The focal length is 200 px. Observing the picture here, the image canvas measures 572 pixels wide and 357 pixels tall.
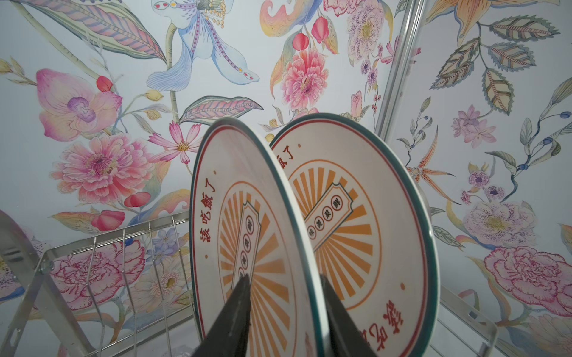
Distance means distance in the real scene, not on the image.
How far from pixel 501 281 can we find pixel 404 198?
2.072 feet

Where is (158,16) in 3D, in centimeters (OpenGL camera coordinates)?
(-17.9, 21.1, -28.8)

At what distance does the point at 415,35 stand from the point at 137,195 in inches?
29.82

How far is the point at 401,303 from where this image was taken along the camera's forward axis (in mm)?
121

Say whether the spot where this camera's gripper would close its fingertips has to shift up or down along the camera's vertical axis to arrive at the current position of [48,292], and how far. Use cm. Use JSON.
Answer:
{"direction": "down", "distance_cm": 4.8}

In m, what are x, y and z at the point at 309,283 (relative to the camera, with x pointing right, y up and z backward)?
(0.009, -0.035, -0.068)

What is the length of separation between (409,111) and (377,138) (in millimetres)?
584

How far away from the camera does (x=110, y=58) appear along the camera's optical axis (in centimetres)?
27.8

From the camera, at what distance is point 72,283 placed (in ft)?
1.146

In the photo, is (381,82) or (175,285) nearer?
(175,285)

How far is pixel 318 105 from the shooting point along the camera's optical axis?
50.9 centimetres

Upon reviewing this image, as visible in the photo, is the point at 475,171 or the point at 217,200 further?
the point at 475,171

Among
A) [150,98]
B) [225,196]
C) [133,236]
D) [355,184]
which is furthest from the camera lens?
[133,236]

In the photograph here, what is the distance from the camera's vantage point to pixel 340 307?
0.241 feet

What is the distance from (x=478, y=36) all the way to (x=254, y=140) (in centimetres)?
63.9

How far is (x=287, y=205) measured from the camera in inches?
3.08

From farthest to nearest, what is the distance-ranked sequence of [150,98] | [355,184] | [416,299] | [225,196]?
1. [150,98]
2. [225,196]
3. [355,184]
4. [416,299]

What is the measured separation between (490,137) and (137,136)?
730mm

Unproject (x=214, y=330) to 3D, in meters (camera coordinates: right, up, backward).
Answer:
(-0.022, -0.047, -0.065)

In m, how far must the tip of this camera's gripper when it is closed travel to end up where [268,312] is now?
0.056

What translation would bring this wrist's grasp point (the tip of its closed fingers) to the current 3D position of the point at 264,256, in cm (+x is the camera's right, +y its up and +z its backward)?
(-1.2, -0.2, -4.3)

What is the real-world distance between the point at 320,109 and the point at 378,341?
1.526 feet

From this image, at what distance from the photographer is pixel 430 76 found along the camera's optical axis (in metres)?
0.539

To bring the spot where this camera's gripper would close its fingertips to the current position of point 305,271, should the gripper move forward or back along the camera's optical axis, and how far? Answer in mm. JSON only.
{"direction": "back", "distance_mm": 24}

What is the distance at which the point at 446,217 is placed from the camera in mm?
559

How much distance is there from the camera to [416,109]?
1.902 feet

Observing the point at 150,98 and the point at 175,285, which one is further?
the point at 175,285
